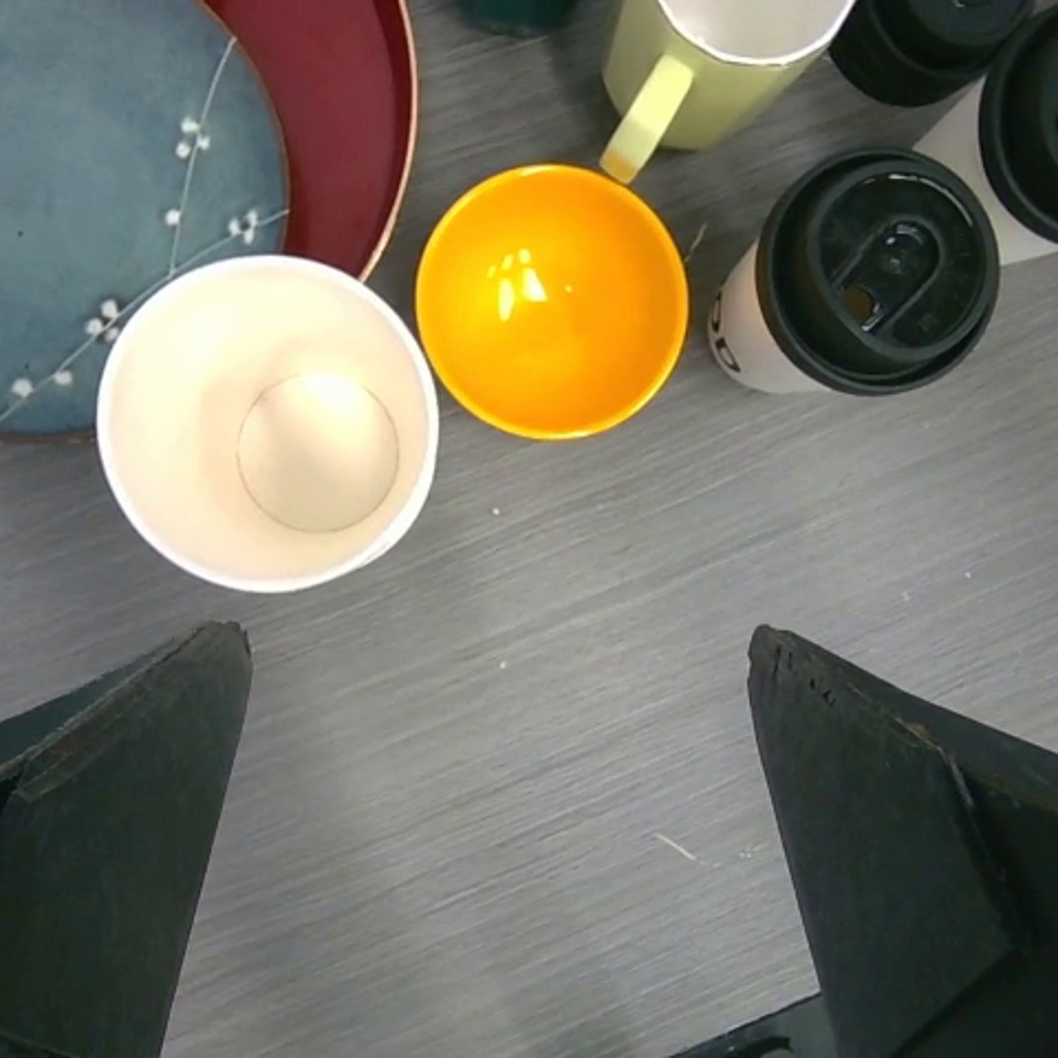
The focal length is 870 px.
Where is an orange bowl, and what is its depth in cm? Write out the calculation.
Location: (549, 281)
Endpoints: (552, 166), (552, 437)
Apparent size = 437 - 166 = 271 px
Physical size ≈ 11.0 cm
Distance = focal length · physical size / apparent size = 870 · 11.0 / 271 = 35.3 cm
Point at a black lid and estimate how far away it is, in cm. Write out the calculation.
Location: (878, 254)
Endpoints: (877, 150), (877, 391)
Apparent size = 391 - 150 = 241 px
Physical size ≈ 8.4 cm
Distance = focal length · physical size / apparent size = 870 · 8.4 / 241 = 30.3 cm
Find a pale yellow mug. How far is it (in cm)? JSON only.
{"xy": [693, 67], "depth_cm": 31.0}
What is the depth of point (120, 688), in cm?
10.7
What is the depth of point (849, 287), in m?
0.301
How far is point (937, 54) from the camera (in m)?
0.385
